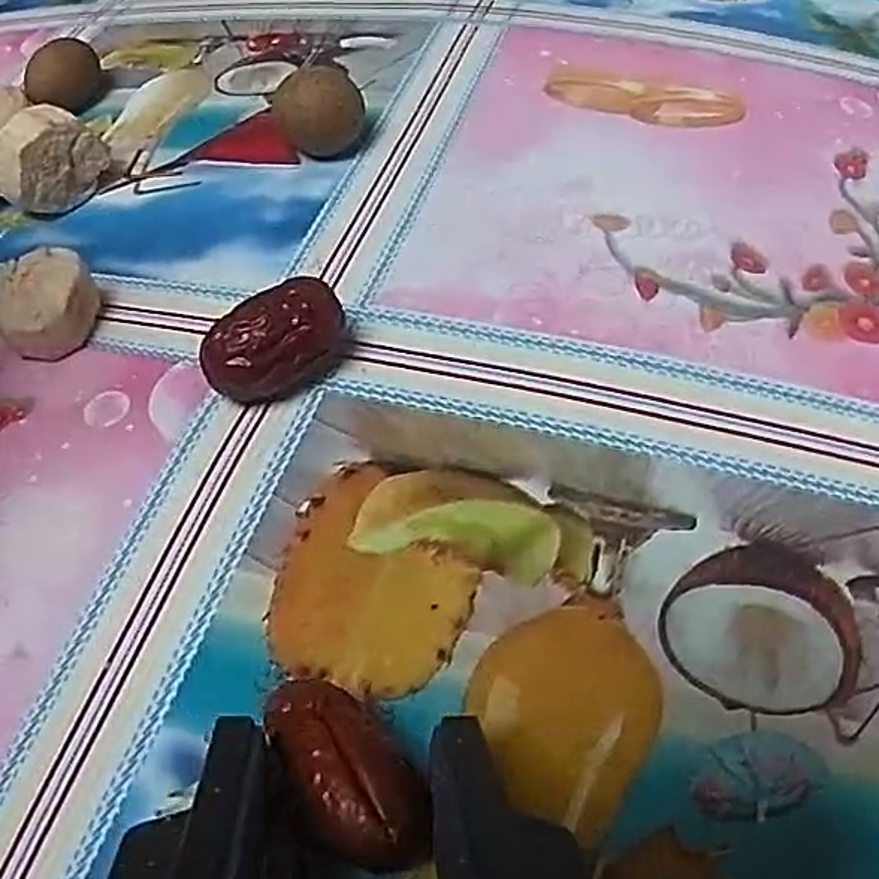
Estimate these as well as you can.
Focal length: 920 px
How broad is the wrinkled red date? Tell me briefly.
Answer:
Approximately 0.6 inches.
